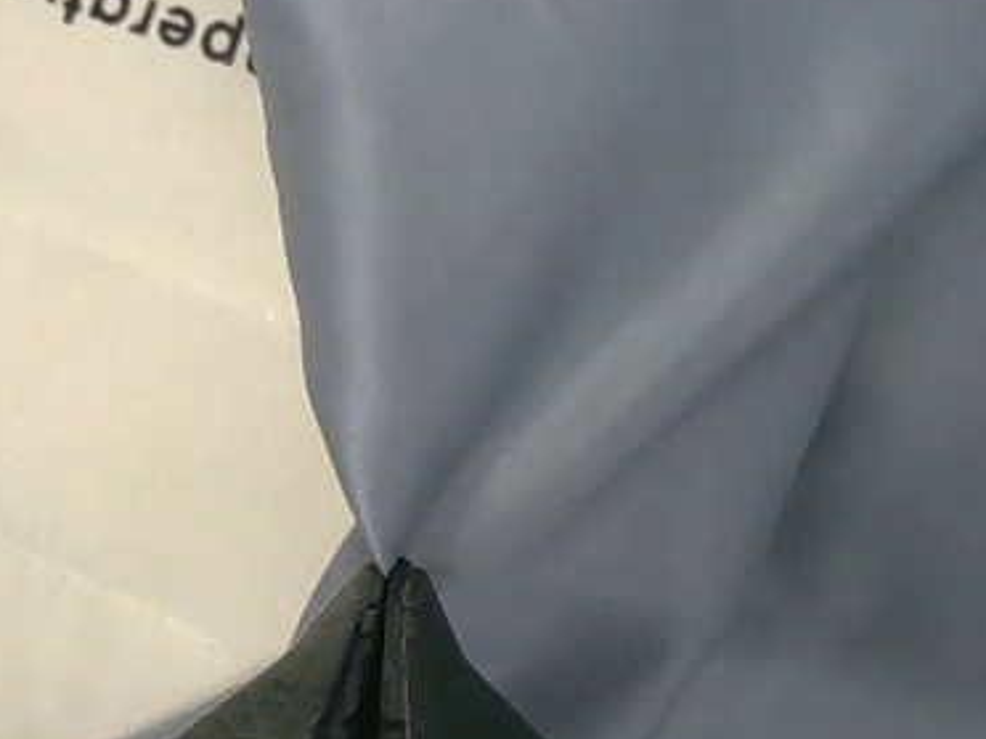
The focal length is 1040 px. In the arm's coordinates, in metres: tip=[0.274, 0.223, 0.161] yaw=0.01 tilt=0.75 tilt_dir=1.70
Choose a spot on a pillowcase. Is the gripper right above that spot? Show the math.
Pillowcase: at (751, 231)
Going straight down, the gripper lands at: (415, 550)
Error right in the picture ≈ 0.059 m
Error up in the picture ≈ 0.054 m
Picture right, in the arm's axes = (cos(yaw), sin(yaw)) = (cos(0.01), sin(0.01)) = (1.000, 0.010)
Picture up, in the arm's axes = (-sin(yaw), cos(yaw)) = (-0.010, 1.000)
Move = error right × picture right + error up × picture up = 0.059 × (1.000, 0.010) + 0.054 × (-0.010, 1.000) = (0.058, 0.055) m
New position = tip + move = (0.274, 0.223) + (0.058, 0.055) = (0.332, 0.278) m
Length of the move = √(0.058² + 0.055²) = 0.080 m
Lined up (within 0.02 m)? 0.080 ≥ 0.02, so no
